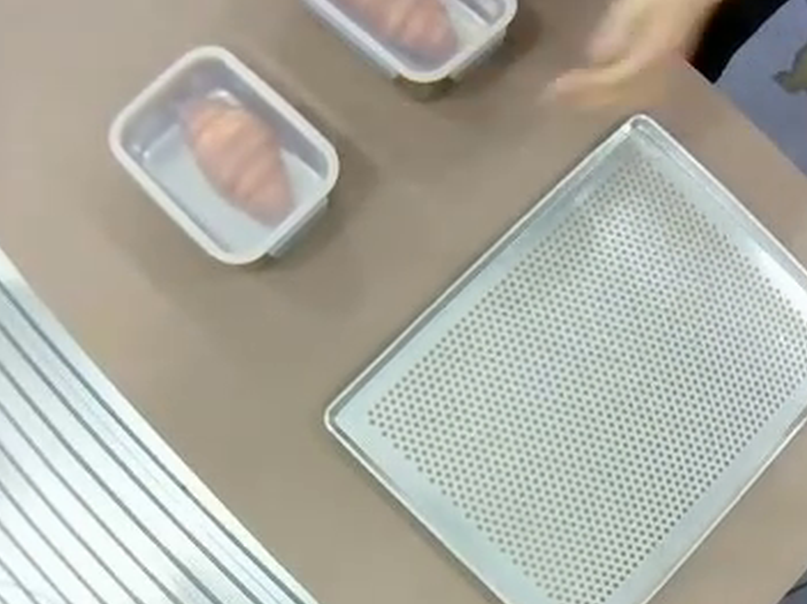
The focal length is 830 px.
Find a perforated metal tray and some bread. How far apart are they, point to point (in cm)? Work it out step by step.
Perforated metal tray: pixel (571, 416), depth ≈ 70.5 cm
Bread: pixel (235, 148), depth ≈ 67.4 cm
Difference in the image plane ≈ 37.1 cm
Depth difference = 70.5 − 67.4 = 3.1 cm
Distance = √(difference in the image plane² + depth difference²) = √(37.1² + 3.1²) = 37.2 cm
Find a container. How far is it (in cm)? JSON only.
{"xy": [148, 136], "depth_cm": 68.2}
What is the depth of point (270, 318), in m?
0.697
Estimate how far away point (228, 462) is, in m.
0.683
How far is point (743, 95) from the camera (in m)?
1.718
